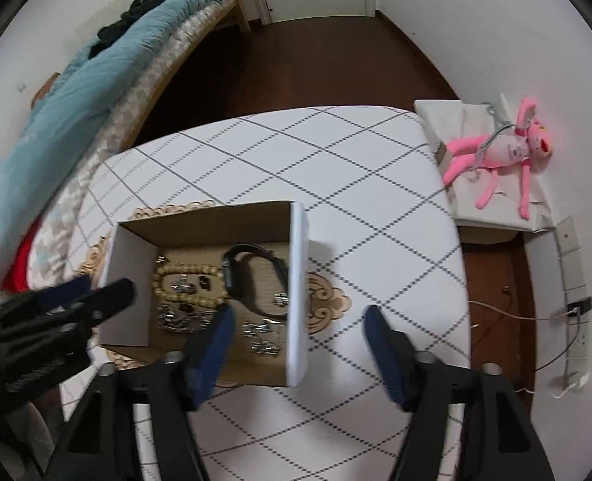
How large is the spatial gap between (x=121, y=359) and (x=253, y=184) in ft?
0.86

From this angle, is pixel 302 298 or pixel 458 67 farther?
pixel 458 67

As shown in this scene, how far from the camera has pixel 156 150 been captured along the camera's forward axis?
312 mm

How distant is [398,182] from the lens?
0.753 feet

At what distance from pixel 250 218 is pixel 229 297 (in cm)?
7.8

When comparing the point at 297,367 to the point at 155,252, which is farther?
the point at 155,252

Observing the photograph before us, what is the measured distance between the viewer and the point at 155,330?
0.698 feet

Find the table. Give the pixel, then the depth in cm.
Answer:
[359, 174], 23.9 cm

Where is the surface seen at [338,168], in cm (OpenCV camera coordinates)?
(4.5, -7.6, 24.6)

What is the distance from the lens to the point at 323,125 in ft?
0.89

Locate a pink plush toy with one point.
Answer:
(505, 151)

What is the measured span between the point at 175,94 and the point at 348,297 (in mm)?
1528

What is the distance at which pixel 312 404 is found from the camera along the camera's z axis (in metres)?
0.17

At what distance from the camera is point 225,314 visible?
99mm

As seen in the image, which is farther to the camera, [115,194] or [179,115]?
[179,115]

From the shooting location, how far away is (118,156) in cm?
33.5

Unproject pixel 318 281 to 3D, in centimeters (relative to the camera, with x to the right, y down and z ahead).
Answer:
(1.9, 3.6, 20.9)

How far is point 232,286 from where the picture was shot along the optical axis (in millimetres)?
186

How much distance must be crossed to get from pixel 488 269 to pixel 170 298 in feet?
2.58
